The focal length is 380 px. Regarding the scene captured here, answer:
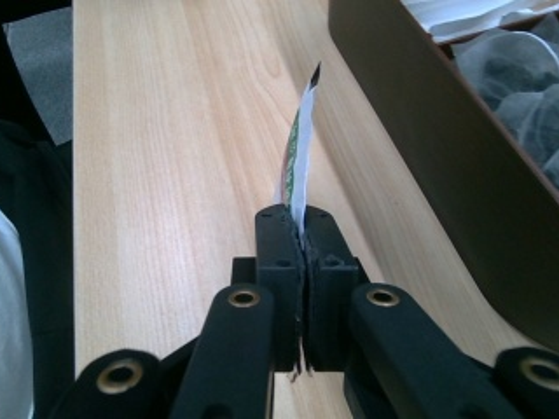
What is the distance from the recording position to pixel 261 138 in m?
0.20

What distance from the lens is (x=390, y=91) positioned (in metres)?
0.18

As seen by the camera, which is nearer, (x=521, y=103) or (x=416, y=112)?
(x=521, y=103)

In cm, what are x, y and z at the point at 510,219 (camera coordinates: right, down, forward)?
(7.5, 0.3, 12.6)

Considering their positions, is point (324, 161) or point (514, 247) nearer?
point (514, 247)

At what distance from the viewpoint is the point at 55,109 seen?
107.7 cm

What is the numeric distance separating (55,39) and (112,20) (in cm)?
124.2

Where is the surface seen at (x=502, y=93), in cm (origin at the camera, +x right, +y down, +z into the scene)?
(7.9, -4.2, 13.9)

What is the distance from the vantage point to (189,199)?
7.41 inches

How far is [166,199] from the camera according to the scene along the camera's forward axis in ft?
0.62

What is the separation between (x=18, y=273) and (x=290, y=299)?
0.646ft

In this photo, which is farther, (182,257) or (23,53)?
(23,53)

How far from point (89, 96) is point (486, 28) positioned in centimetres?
21.5

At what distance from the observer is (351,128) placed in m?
0.20

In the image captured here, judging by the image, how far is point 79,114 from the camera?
0.22 metres

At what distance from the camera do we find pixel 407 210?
0.581 feet

